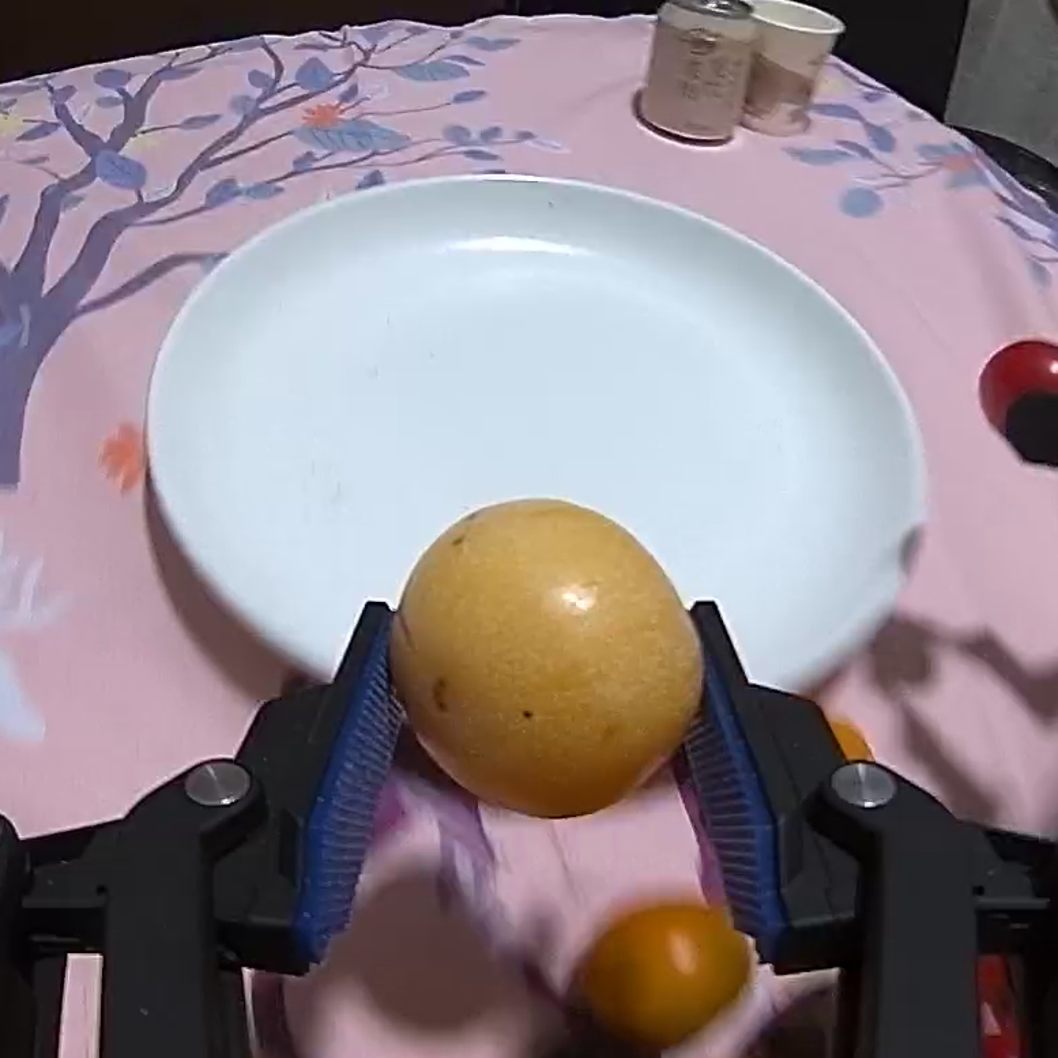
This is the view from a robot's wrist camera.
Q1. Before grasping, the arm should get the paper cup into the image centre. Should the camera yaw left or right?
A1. Right.

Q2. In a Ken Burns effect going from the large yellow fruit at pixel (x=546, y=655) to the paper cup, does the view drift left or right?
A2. Right.

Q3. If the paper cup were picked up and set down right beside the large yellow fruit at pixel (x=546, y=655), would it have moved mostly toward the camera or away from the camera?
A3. Toward the camera.

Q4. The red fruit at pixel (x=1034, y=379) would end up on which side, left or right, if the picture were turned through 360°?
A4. Right.

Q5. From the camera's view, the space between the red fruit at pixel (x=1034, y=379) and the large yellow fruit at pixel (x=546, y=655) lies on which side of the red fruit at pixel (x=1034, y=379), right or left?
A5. Left.

